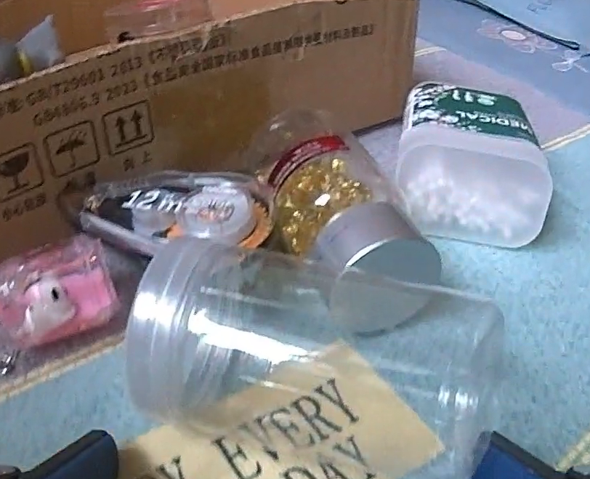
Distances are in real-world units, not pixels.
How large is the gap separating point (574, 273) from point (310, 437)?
14.7cm

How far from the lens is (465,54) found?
0.764 m

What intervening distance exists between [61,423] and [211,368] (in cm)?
6.3

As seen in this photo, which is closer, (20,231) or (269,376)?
(269,376)

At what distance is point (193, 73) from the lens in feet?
0.689

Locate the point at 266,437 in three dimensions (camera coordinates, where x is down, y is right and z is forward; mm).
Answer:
(50, -7, 132)

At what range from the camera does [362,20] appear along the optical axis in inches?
9.68

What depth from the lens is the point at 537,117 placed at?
1.094ft

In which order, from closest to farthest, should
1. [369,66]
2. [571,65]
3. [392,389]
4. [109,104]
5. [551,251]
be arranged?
1. [392,389]
2. [109,104]
3. [551,251]
4. [369,66]
5. [571,65]

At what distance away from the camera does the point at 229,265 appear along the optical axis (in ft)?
0.452

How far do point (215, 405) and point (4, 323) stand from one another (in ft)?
0.279

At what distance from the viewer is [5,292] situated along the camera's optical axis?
162 mm

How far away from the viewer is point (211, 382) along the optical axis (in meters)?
0.127

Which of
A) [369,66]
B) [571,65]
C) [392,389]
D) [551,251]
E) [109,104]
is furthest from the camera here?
[571,65]

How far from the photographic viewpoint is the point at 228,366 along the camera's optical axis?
0.416 ft

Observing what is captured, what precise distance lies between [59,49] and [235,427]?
264 mm

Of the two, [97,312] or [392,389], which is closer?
[392,389]

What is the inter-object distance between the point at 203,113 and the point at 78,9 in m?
0.244

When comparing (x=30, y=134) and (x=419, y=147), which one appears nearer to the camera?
(x=30, y=134)

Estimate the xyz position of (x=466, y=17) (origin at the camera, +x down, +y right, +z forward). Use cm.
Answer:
(-42.3, 31.7, 92.2)

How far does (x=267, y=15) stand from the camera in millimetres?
215

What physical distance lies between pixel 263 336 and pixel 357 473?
0.050m

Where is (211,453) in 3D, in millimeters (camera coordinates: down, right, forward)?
(61, -24, 145)
